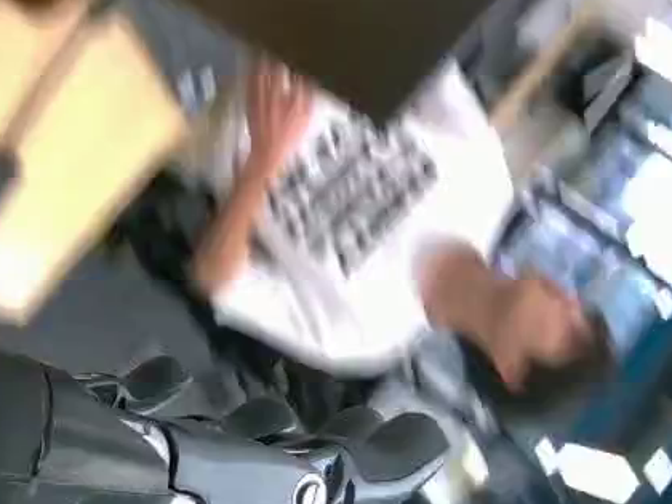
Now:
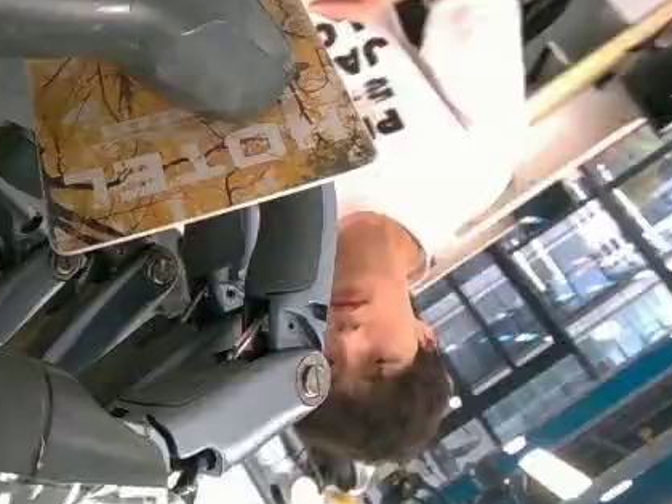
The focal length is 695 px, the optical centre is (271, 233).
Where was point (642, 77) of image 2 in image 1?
[562, 89]
